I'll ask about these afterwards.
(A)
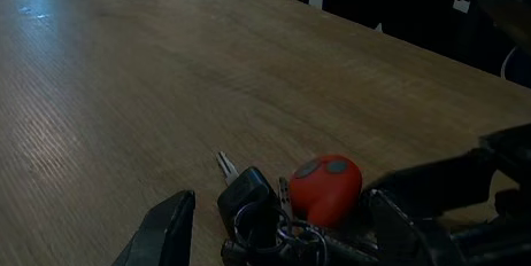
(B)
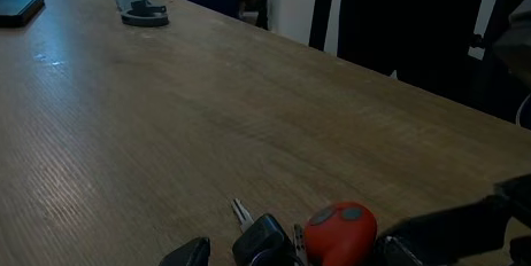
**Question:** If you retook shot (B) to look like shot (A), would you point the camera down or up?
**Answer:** down

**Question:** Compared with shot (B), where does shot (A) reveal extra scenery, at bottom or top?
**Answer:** bottom

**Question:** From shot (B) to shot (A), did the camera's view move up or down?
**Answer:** down

